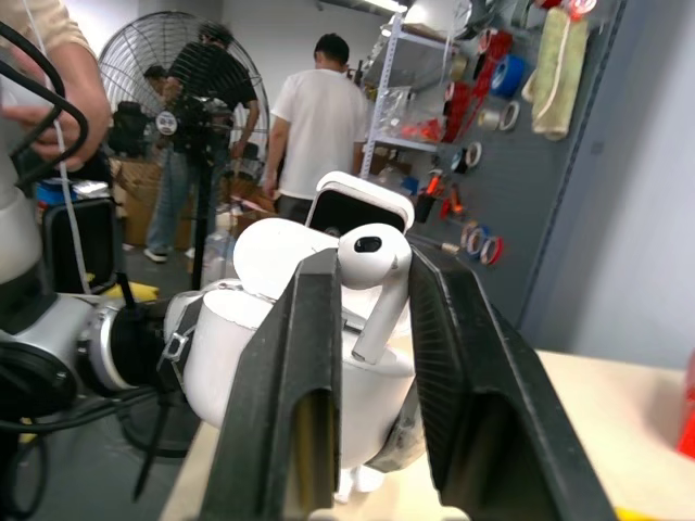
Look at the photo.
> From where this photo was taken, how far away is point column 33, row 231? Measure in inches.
10.2
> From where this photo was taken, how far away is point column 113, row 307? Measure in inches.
11.8
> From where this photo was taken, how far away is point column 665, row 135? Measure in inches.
34.6
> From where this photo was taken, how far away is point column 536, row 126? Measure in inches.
38.5
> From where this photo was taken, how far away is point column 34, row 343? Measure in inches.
10.1
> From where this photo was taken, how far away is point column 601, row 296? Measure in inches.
39.5
